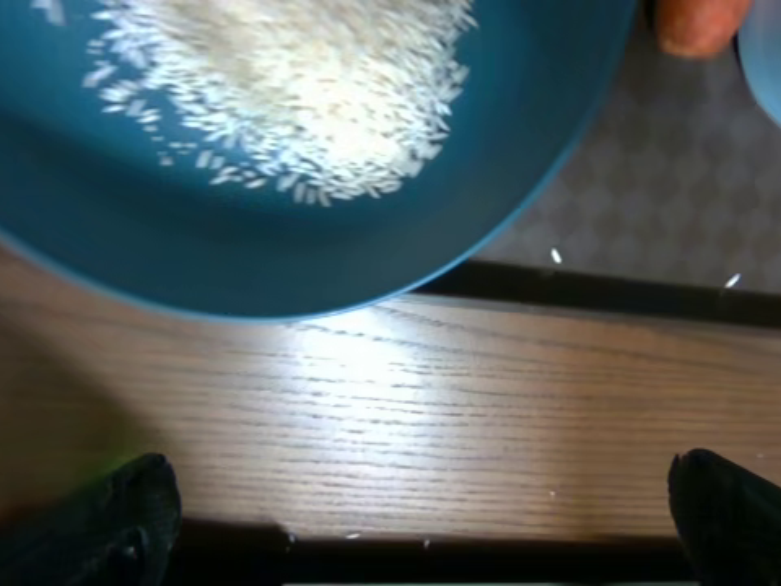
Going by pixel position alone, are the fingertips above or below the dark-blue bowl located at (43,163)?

The fingertips appear below the dark-blue bowl located at (43,163) in the image.

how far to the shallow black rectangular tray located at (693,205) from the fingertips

About 17.1 centimeters.

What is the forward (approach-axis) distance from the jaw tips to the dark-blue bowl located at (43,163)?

Approx. 9.0 centimeters.

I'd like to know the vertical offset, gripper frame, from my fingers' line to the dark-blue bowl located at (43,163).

Looks like 3.8 centimeters up.

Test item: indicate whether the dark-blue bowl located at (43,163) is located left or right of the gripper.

The dark-blue bowl located at (43,163)? left.

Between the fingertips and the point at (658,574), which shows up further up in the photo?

In the photo, the fingertips appear further up.

